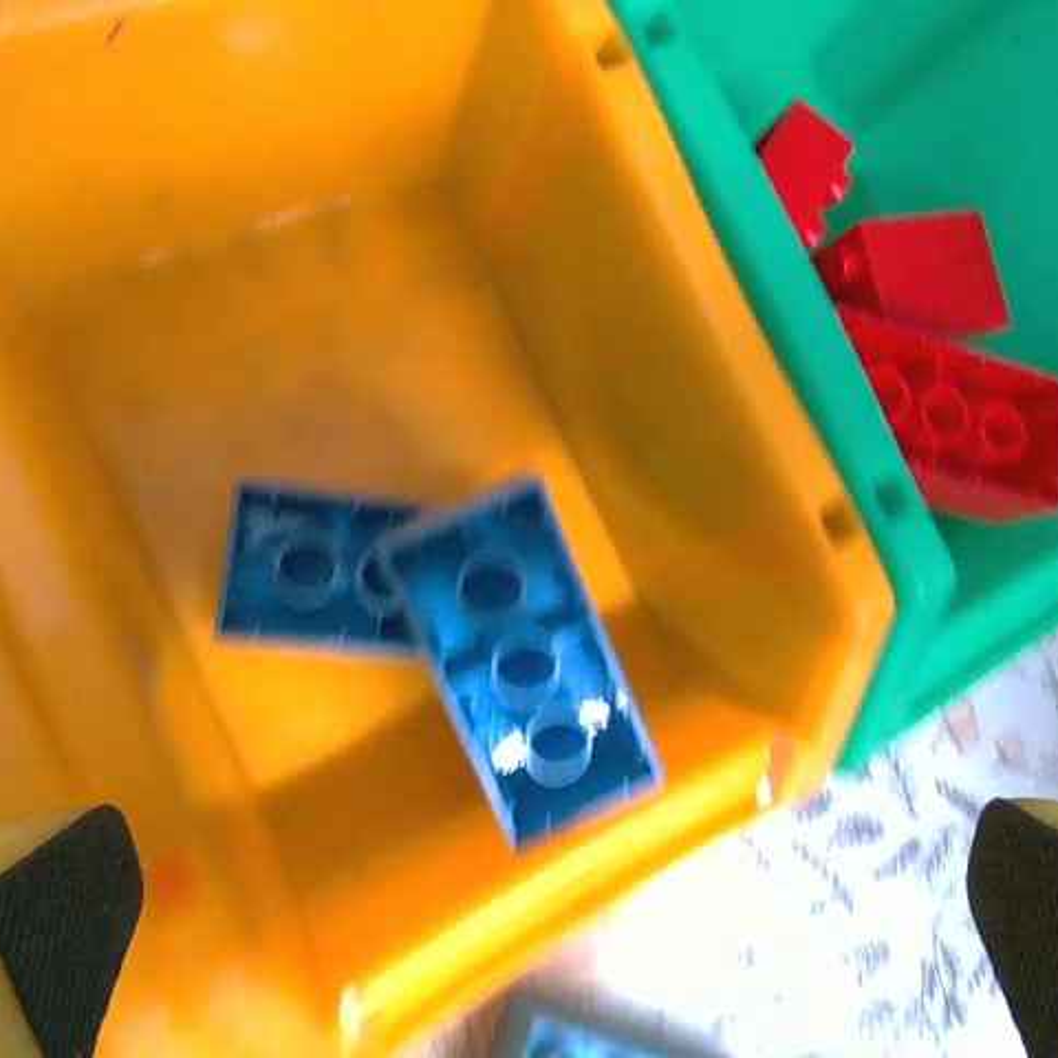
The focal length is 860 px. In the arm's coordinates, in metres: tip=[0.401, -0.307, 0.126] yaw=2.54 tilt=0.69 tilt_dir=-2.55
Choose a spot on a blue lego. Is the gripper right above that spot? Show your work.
Blue lego: pixel (510, 633)
Spot straight below the gripper: (415, 766)
Gap right in the picture ≈ 0.011 m
Gap up in the picture ≈ 0.027 m
Picture right, in the arm's axes = (cos(yaw), sin(yaw)) = (cos(2.54), sin(2.54)) = (-0.824, 0.566)
Picture up, in the arm's axes = (-sin(yaw), cos(yaw)) = (-0.566, -0.824)
Move = gap right × picture right + gap up × picture up = 0.011 × (-0.824, 0.566) + 0.027 × (-0.566, -0.824) = (-0.024, -0.016) m
Target = tip + move = (0.401, -0.307) + (-0.024, -0.016) = (0.377, -0.323) m
Distance to move = √((-0.024)² + (-0.016)²) = 0.029 m
Lined up (within 0.02 m)? 0.029 ≥ 0.02, so no
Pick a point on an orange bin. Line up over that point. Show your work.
Orange bin: pixel (157, 254)
Spot straight below the gripper: (415, 766)
Gap right in the picture ≈ -0.059 m
Gap up in the picture ≈ 0.111 m
Picture right, in the arm's axes = (cos(yaw), sin(yaw)) = (cos(2.54), sin(2.54)) = (-0.824, 0.566)
Picture up, in the arm's axes = (-sin(yaw), cos(yaw)) = (-0.566, -0.824)
Move = gap right × picture right + gap up × picture up = -0.059 × (-0.824, 0.566) + 0.111 × (-0.566, -0.824) = (-0.014, -0.125) m
Target = tip + move = (0.401, -0.307) + (-0.014, -0.125) = (0.387, -0.432) m
Distance to move = √((-0.014)² + (-0.125)²) = 0.126 m
Lined up before moving (within 0.02 m)? 0.126 ≥ 0.02, so no
